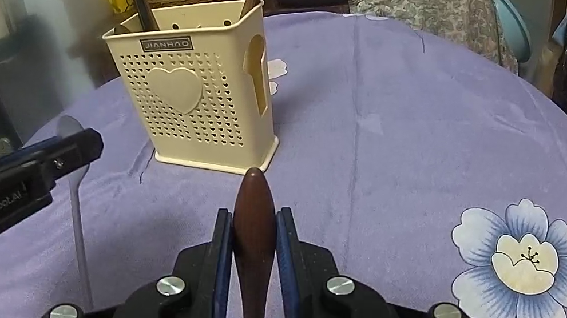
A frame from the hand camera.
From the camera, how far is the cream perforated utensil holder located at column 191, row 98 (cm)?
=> 30.6
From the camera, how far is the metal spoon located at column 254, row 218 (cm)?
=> 11.4
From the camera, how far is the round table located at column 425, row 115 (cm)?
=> 36.5
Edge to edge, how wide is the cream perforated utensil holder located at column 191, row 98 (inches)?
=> 5.3
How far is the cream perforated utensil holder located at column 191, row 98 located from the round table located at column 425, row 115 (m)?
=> 0.257
